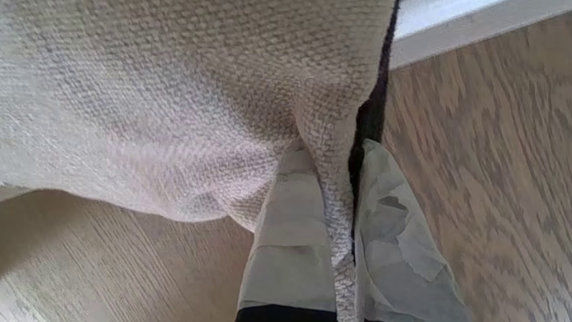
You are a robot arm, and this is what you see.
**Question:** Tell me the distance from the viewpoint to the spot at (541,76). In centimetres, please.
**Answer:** around 25.9 centimetres

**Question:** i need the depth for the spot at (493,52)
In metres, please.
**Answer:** around 0.263 metres

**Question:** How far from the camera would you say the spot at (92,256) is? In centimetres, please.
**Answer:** around 50.6 centimetres

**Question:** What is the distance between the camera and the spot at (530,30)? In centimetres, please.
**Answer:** around 25.3 centimetres

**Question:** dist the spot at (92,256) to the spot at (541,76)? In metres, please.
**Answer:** around 0.462 metres

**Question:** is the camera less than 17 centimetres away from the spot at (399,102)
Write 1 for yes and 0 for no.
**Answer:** 0

